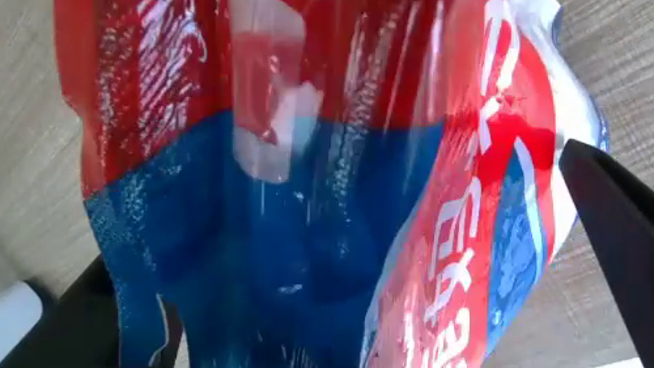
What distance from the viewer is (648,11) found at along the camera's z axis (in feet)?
0.461

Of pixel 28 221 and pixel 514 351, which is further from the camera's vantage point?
pixel 28 221

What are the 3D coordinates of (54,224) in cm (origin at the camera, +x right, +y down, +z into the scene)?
(-18.4, 2.7, 29.8)

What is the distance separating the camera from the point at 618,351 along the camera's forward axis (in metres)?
0.194

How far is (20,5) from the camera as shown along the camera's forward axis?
230 millimetres

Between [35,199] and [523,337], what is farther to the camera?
[35,199]

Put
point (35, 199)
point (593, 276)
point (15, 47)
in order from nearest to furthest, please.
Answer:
point (593, 276), point (15, 47), point (35, 199)

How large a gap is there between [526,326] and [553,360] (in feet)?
0.081

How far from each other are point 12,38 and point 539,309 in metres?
0.309

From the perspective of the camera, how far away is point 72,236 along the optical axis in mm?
296

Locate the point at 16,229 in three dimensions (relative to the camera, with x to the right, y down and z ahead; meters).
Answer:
(-0.221, 0.033, 0.317)

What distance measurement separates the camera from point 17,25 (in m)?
0.236

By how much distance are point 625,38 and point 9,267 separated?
0.419 meters

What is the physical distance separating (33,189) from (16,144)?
0.101 ft

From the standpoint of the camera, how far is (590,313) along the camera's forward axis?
189mm

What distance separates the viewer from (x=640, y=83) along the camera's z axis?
0.490 ft

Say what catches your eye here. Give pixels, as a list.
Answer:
- pouch (328, 185)

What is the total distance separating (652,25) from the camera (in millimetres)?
142
